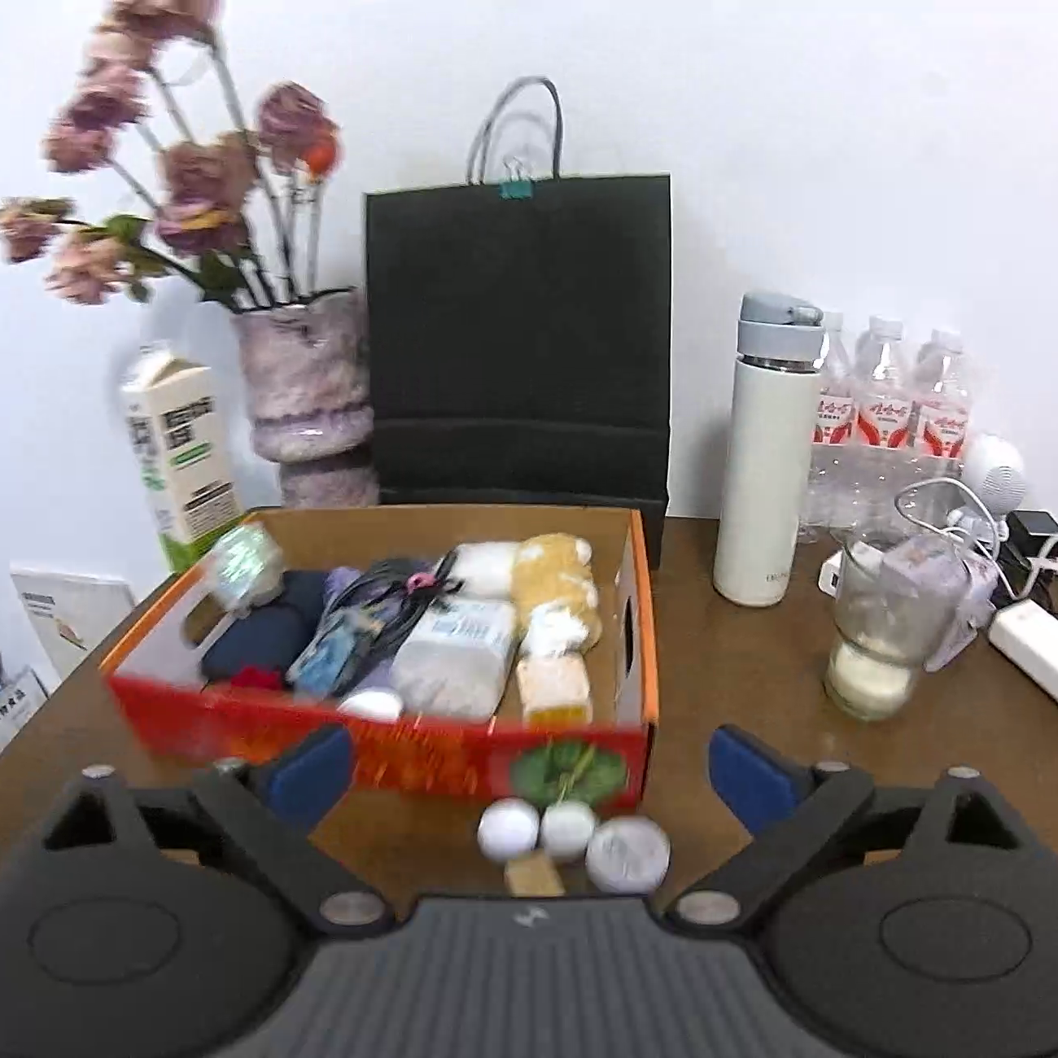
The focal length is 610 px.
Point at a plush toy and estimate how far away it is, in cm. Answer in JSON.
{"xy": [556, 583], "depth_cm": 39.4}
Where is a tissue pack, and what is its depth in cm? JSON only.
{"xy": [458, 652], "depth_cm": 35.0}
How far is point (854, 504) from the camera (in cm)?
53.2
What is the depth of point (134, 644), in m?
0.327
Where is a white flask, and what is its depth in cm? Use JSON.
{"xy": [767, 465], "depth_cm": 39.7}
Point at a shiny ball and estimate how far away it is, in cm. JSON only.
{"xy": [248, 564], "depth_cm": 38.2}
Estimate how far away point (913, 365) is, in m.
0.455
